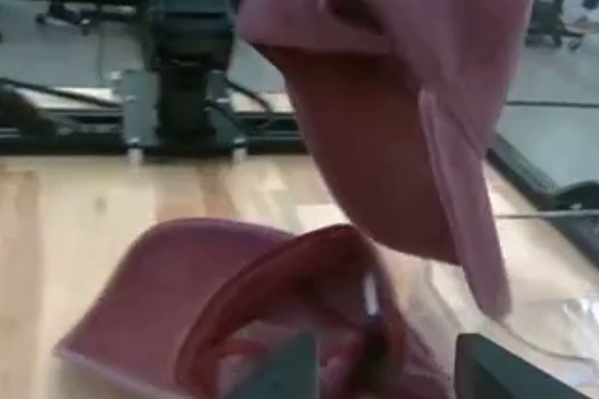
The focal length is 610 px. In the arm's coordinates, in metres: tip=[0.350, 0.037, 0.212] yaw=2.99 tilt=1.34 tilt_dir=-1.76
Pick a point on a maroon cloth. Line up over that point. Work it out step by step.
Maroon cloth: pixel (221, 285)
Where the gripper would land: below the picture
Error right in the picture ~ -0.052 m
Error up in the picture ~ 0.226 m
Picture right, in the arm's axes = (cos(yaw), sin(yaw)) = (cos(2.99), sin(2.99)) = (-0.989, 0.151)
Picture up, in the arm's axes = (-sin(yaw), cos(yaw)) = (-0.151, -0.989)
Move = error right * picture right + error up * picture up = -0.052 * (-0.989, 0.151) + 0.226 * (-0.151, -0.989) = (0.017, -0.231) m
Goal = tip + move = (0.350, 0.037) + (0.017, -0.231) = (0.367, -0.194) m
Length of the move = sqrt(0.017**2 + (-0.231)**2) = 0.232 m
Lined up before the move (within 0.02 m)? 0.232 >= 0.02, so no
